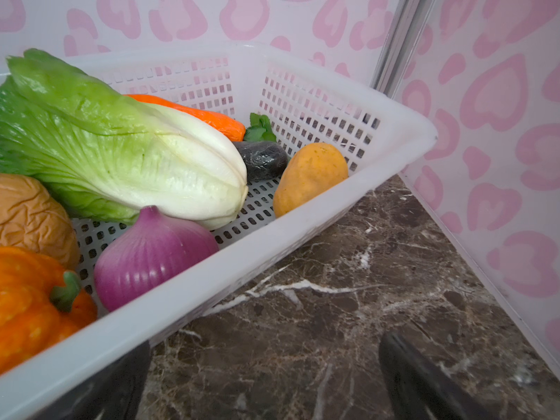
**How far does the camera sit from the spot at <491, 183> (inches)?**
11.5

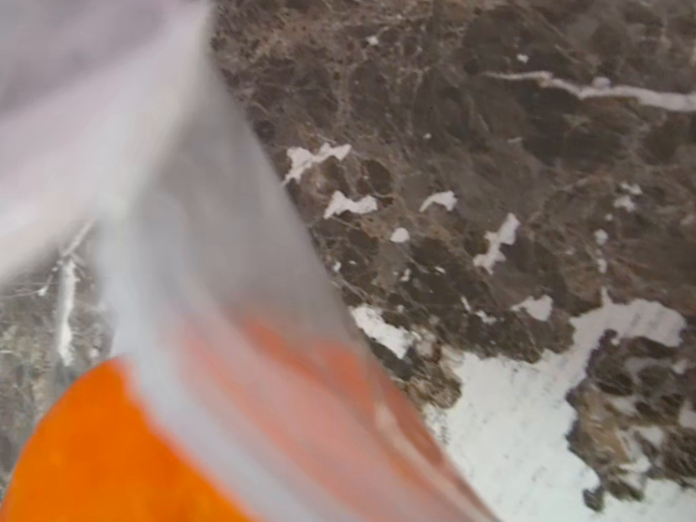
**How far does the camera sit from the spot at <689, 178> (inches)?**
7.9

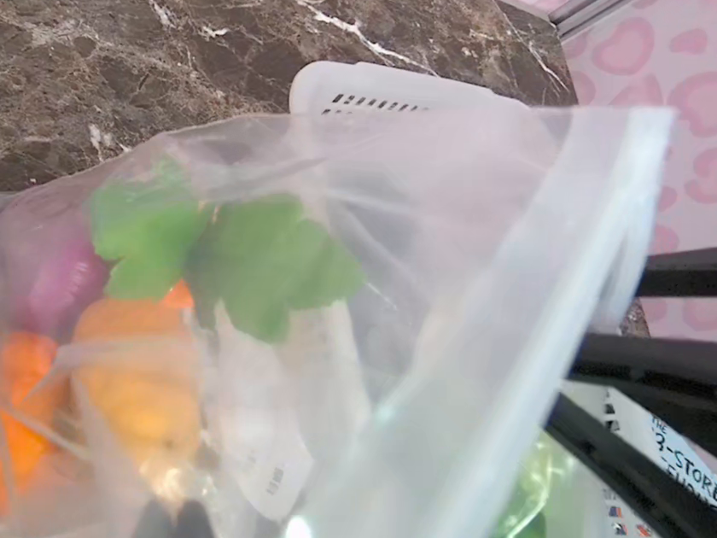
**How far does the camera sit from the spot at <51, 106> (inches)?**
13.2

